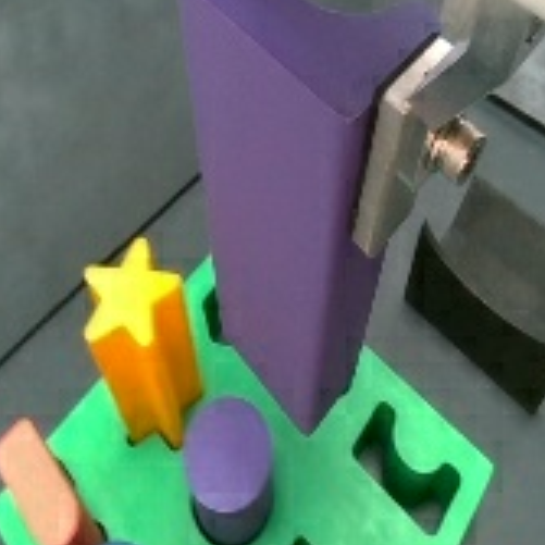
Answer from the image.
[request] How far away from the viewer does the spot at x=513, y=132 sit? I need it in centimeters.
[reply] 53.6 cm
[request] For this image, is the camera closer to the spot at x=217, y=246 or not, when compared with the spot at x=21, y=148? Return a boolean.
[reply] true
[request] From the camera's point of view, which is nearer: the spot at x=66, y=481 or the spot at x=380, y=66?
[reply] the spot at x=380, y=66
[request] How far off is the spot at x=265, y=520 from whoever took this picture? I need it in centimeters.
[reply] 31.5 cm
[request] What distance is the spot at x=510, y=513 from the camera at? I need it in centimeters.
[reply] 36.8 cm
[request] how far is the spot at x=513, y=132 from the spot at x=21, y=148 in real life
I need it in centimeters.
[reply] 48.1 cm
